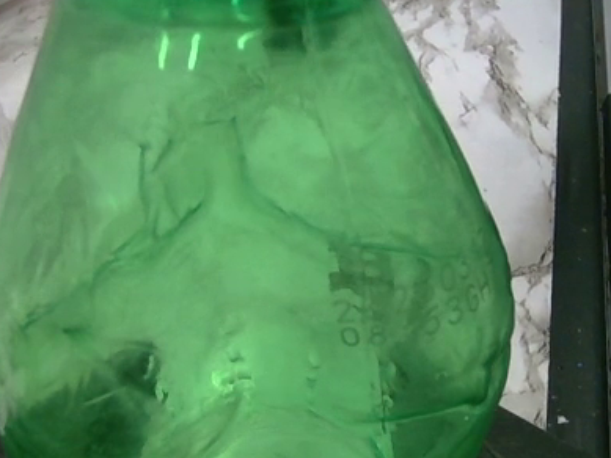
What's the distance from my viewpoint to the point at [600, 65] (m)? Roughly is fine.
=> Roughly 0.48 meters
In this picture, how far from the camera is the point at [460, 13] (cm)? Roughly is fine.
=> Roughly 49 centimeters
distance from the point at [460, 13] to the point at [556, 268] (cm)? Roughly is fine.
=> Roughly 24 centimeters
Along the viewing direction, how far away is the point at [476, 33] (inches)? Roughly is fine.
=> Roughly 19 inches
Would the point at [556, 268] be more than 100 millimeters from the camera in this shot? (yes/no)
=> Yes
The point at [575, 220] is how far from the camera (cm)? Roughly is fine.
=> Roughly 36 centimeters
